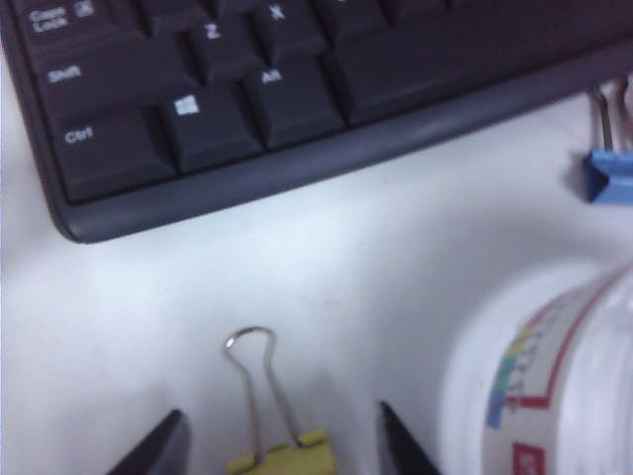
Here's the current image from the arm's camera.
how far point [192, 16] from point [222, 177]
[inches]
1.9 inches
How far is point [253, 35] from me, looking through this camera? [inches]
5.0 inches
Range to point [522, 257]? [inches]
5.2 inches
Find the depth of point [25, 180]. [inches]
5.4 inches
Guess how far point [148, 403] is from the lens. [inches]
4.6 inches
For this image, is point [192, 16] less than 3.7 inches away from the camera?
no
Using depth, how far is point [522, 257] from point [148, 403]? [inches]
4.4 inches
At what distance from the camera does point [205, 323] appear? [inches]
4.9 inches
